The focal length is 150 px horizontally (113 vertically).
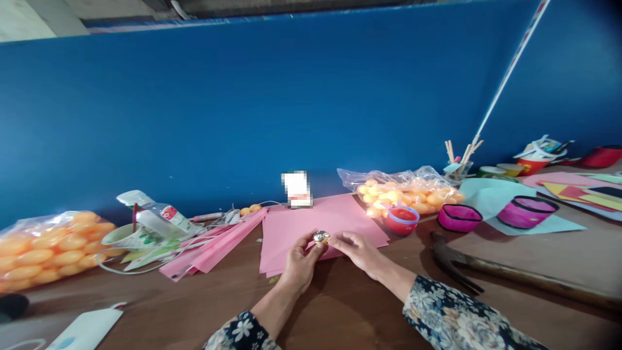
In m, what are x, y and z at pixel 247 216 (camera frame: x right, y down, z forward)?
(-0.205, 0.166, 0.471)

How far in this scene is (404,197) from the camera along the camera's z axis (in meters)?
0.428

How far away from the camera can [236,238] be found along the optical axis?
1.334ft

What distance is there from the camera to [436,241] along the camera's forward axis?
1.112 feet

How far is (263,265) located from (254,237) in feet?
0.356

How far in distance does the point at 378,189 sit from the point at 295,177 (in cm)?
27.5

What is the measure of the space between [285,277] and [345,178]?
36.2cm

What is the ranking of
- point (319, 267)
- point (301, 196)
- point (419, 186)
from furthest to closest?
1. point (301, 196)
2. point (419, 186)
3. point (319, 267)

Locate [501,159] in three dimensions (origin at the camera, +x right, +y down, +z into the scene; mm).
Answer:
(715, -87, 578)

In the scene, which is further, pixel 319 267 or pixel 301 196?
pixel 301 196

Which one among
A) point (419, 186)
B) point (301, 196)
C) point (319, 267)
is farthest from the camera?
point (301, 196)

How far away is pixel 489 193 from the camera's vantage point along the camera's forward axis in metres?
0.423

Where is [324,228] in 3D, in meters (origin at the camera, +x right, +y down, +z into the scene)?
(0.029, 0.188, 0.416)

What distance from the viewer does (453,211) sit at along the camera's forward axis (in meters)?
0.394

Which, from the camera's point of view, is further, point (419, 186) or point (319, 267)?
point (419, 186)

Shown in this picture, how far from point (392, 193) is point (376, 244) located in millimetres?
180

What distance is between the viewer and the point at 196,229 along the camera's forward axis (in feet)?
1.521

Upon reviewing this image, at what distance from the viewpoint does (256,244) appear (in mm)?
400

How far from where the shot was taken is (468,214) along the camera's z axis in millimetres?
375

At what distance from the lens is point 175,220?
1.348 feet

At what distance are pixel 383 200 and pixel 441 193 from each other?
16.2cm

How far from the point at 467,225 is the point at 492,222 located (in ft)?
0.376
